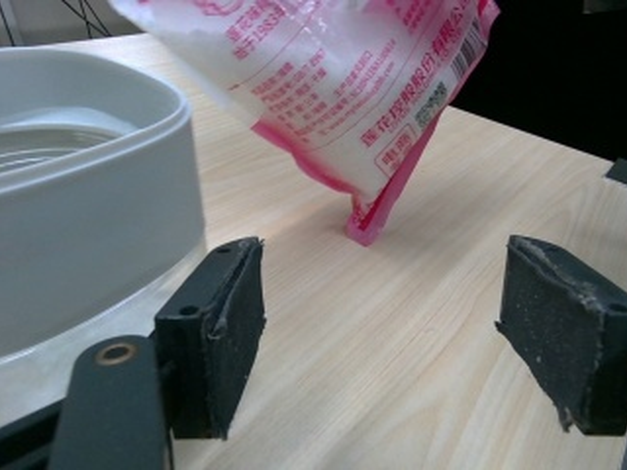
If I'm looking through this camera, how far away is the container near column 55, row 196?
The container near column 55, row 196 sits about 80 mm away.
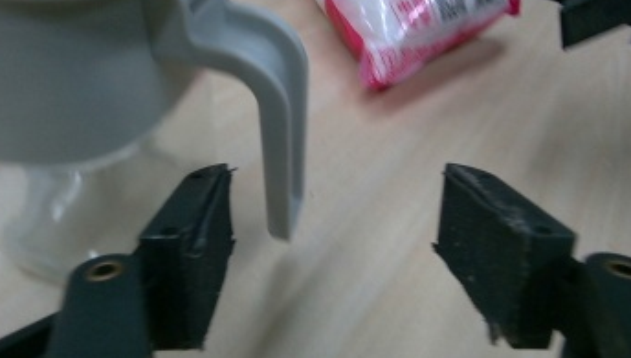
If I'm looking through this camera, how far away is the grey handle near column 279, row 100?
The grey handle near column 279, row 100 sits about 95 mm away.
